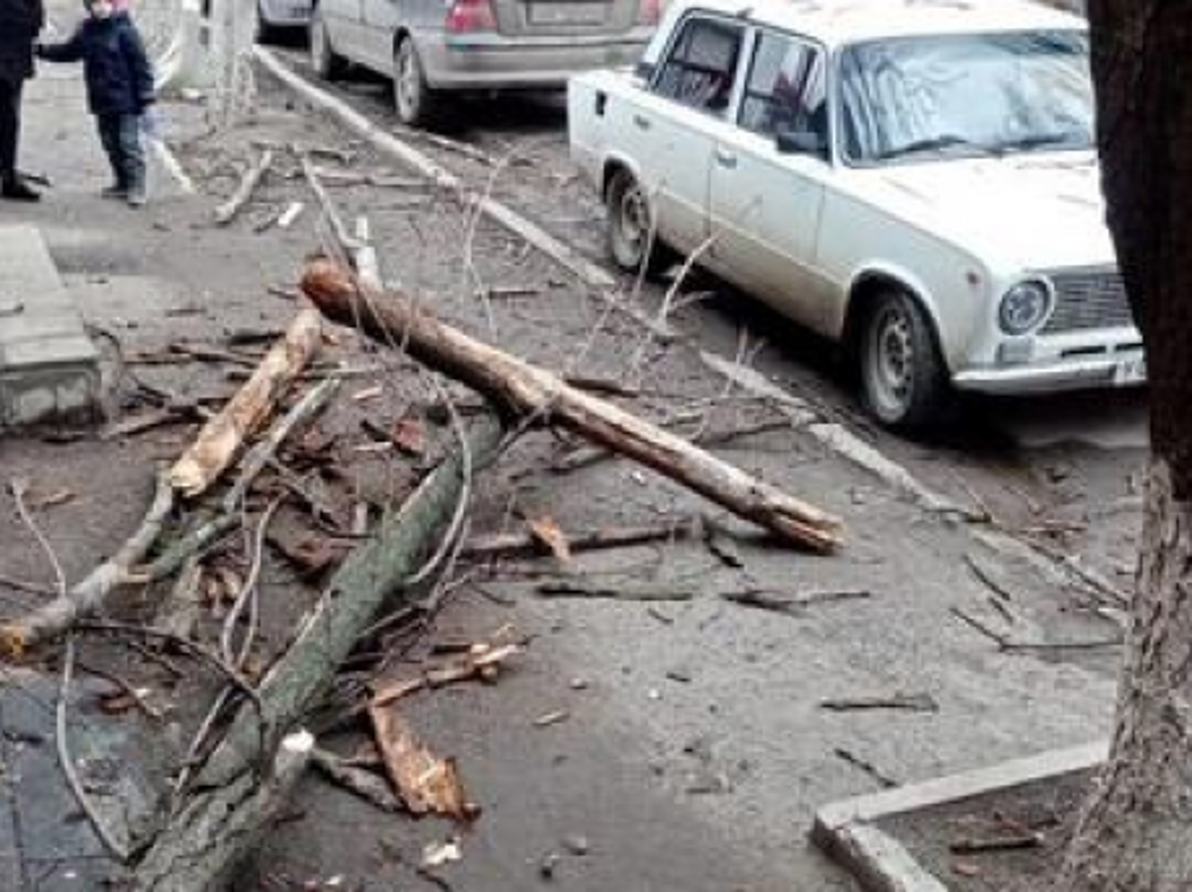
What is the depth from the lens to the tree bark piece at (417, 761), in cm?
494.1
